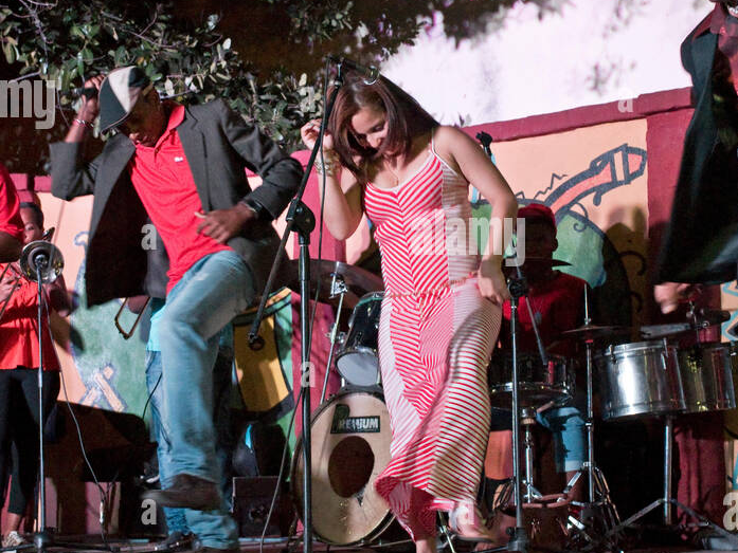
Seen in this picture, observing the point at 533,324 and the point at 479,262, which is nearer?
the point at 479,262

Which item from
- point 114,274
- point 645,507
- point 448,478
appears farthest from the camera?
point 645,507

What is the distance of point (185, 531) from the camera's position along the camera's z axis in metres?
8.84

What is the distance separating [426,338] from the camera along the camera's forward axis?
213 inches

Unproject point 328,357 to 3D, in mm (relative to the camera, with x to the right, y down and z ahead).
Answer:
(-263, 538, 9016)

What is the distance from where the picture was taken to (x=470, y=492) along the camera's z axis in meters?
5.26

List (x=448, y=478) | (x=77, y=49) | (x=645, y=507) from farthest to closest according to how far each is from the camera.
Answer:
1. (x=77, y=49)
2. (x=645, y=507)
3. (x=448, y=478)

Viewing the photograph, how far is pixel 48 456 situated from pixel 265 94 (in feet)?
11.8

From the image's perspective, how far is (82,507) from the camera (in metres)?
10.7

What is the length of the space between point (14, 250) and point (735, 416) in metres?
4.12

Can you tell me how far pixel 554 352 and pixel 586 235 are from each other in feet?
3.64

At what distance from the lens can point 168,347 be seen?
5.96 meters

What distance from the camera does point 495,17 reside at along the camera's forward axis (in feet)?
40.9

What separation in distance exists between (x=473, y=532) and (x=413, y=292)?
99 centimetres

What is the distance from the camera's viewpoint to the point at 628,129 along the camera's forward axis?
8443mm

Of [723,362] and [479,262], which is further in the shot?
[723,362]

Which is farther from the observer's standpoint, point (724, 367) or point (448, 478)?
point (724, 367)

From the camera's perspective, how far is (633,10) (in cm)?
1149

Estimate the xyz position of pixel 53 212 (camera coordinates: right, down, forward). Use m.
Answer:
(-2.58, -0.53, 11.39)

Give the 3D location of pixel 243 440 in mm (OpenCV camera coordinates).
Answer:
(-887, 1161, 9714)

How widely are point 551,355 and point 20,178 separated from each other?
5.49 metres

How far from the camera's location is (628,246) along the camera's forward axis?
8.39 metres

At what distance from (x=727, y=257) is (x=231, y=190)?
2567 mm
